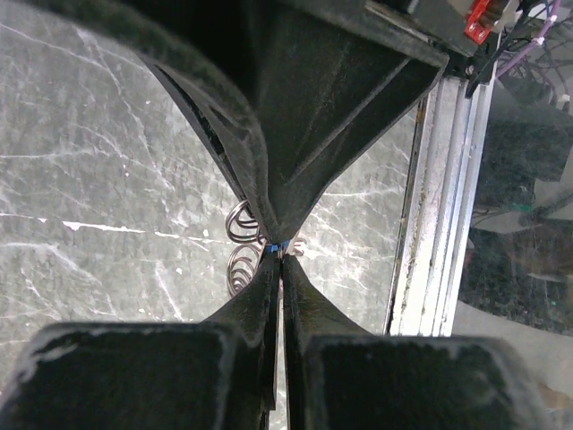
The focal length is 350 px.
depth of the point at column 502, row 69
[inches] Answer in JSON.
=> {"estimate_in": 18.9}
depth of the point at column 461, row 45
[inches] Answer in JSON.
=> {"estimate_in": 3.1}
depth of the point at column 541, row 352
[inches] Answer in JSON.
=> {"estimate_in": 20.1}
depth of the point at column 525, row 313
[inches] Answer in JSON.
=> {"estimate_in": 19.8}
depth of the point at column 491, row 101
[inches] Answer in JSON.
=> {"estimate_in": 18.9}
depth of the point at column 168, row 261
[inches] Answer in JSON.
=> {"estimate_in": 17.7}
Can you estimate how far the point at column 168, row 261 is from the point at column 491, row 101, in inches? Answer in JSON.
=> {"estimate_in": 19.2}
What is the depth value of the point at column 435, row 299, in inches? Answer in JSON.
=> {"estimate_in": 19.1}
